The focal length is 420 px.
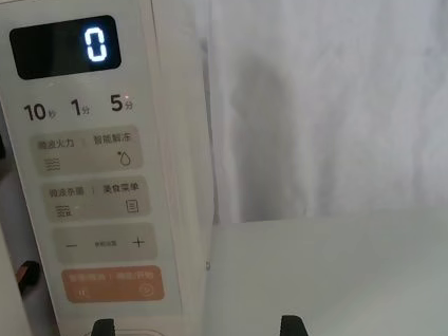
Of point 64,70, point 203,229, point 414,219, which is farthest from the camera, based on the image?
point 414,219

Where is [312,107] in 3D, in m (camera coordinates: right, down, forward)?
(0.110, -0.076, 0.546)

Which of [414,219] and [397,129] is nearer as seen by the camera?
[414,219]

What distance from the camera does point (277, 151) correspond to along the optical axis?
0.560 m

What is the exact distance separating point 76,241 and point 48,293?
0.138 ft

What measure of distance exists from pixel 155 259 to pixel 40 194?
2.82 inches

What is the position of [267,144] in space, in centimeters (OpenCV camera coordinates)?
(5.6, -2.9, 55.7)

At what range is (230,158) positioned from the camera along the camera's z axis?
1.840 ft

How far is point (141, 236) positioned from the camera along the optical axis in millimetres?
220

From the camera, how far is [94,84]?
19.6cm

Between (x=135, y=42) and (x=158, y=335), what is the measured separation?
16.4cm

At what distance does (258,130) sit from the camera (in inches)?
21.72

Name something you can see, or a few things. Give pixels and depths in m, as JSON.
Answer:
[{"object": "orange key", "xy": [110, 284], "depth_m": 0.229}]

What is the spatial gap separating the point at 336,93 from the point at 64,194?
1.353 feet

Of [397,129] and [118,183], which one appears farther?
[397,129]

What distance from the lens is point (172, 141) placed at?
0.217m

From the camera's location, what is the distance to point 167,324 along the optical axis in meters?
0.238

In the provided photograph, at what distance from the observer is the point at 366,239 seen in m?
0.448
